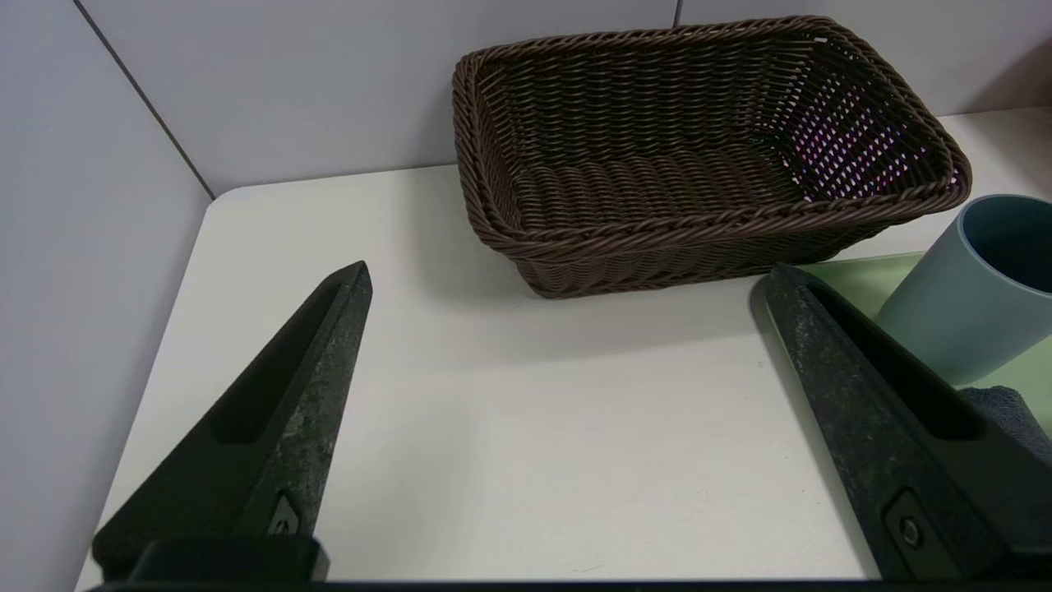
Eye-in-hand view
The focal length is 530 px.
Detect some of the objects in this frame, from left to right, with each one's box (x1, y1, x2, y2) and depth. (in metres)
- brown wicker basket: [453, 16, 971, 298], 0.453 m
- green tray: [801, 252, 1052, 436], 0.372 m
- light blue cup: [876, 195, 1052, 385], 0.264 m
- dark gray cloth: [961, 386, 1052, 466], 0.267 m

